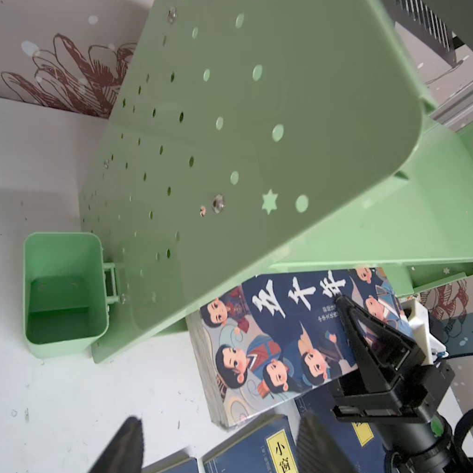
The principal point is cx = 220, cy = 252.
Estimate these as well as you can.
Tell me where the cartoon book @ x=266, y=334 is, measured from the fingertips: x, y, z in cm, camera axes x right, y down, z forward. (3.8, 1.3, 15.7)
